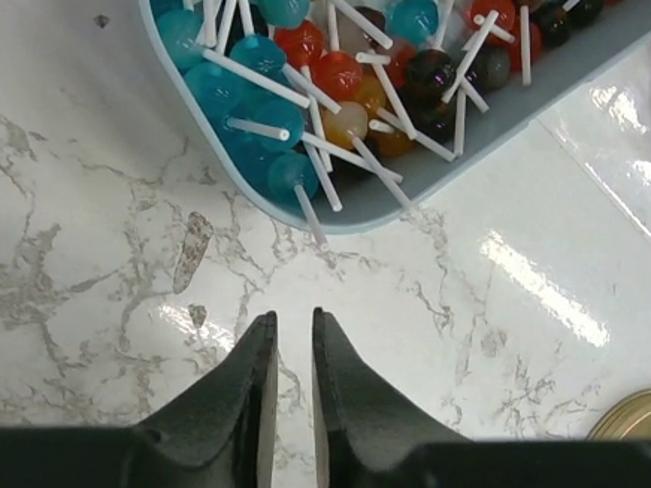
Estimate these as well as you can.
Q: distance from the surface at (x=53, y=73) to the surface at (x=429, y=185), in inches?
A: 4.2 in
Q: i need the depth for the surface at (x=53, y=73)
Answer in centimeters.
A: 15.6 cm
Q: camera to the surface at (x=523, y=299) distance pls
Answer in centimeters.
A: 24.8 cm
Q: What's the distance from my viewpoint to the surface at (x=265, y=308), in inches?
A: 7.9 in
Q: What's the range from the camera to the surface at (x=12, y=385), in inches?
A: 6.8 in
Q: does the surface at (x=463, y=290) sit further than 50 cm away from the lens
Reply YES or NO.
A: NO
